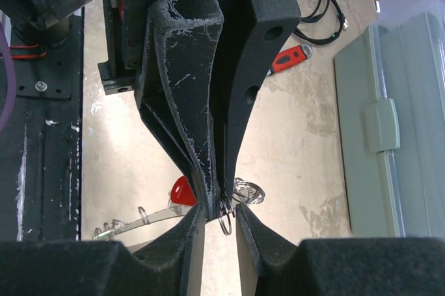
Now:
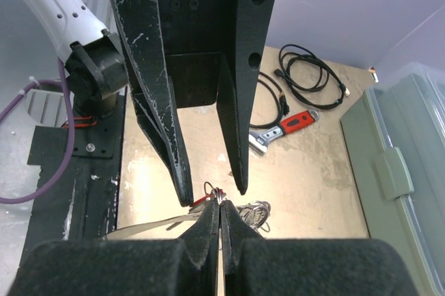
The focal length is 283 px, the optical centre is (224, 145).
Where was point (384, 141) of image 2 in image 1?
[378, 90]
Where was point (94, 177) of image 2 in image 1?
[49, 122]
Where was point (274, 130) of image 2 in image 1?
hidden
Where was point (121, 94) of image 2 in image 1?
[77, 15]
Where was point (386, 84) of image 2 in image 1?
[394, 22]
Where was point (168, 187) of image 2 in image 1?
[139, 135]
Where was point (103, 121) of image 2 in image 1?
[55, 52]
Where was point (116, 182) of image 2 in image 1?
[78, 128]
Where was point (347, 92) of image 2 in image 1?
[345, 24]
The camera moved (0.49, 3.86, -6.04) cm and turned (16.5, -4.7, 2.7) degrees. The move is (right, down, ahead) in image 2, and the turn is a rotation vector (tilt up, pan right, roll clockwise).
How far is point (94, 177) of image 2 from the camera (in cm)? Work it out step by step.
Match in image 1: (49, 122)
Lens distortion: small
With the camera's turn undone = (49, 122) rotated by (-16.5, 4.7, -2.7) degrees = (77, 211)
Disparity in y = 211 - 177 = 34 px
Pixels from centre = 211 - 145 = 66 px
Depth = (focal length · move down - pixels from centre · move ahead) / disparity = (283 · 3.86 - 66 · (-6.04)) / 34 = (1092.38 - (-398.64)) / 34 = 1491.02 / 34 = 43.9 cm
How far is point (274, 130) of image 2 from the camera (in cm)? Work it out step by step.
Match in image 1: hidden, so can't triangulate
Depth by eye ≈ 60.8 cm
